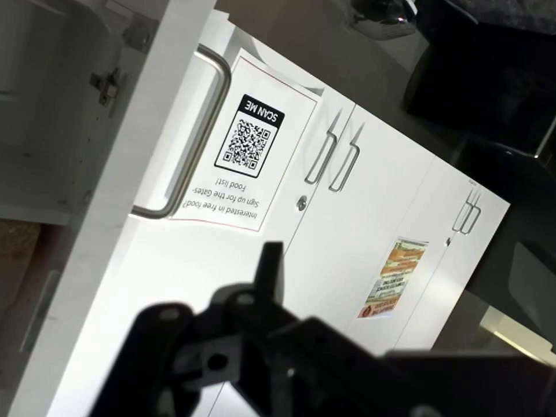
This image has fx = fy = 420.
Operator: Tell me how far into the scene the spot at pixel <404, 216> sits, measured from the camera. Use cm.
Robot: About 113.6 cm
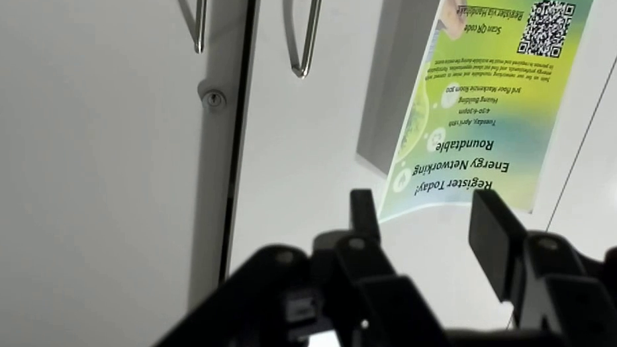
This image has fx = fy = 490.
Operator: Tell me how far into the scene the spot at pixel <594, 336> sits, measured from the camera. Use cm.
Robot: About 8.3 cm
